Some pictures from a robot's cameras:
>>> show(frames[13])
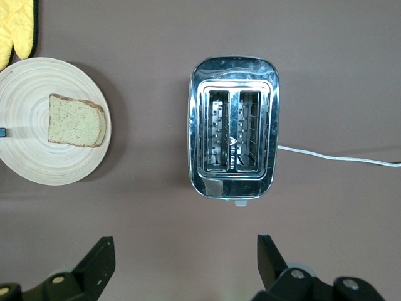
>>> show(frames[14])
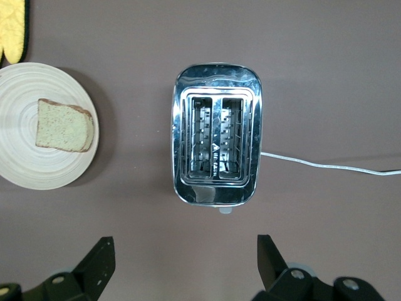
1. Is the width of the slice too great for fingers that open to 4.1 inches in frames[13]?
yep
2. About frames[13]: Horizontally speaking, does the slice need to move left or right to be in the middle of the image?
right
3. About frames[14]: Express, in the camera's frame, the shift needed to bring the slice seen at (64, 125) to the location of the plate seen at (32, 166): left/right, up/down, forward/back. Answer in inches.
left: 4.1, down: 4.0, forward: 1.5
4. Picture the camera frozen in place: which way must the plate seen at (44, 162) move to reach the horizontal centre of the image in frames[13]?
right
